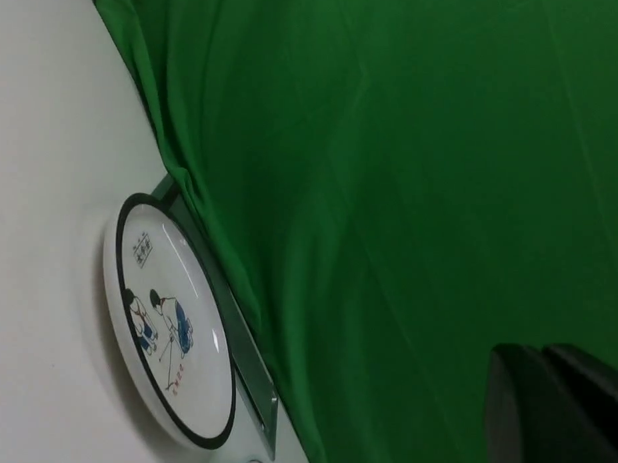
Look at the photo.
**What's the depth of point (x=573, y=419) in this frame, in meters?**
about 0.092 m

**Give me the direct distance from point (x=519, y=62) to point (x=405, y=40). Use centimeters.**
about 12.1 cm

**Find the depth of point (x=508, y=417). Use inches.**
about 4.0 in

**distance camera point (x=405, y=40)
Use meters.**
about 0.606 m

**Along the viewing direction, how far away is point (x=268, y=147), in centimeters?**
about 62.9 cm

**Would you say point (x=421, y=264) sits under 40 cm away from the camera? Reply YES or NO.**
NO

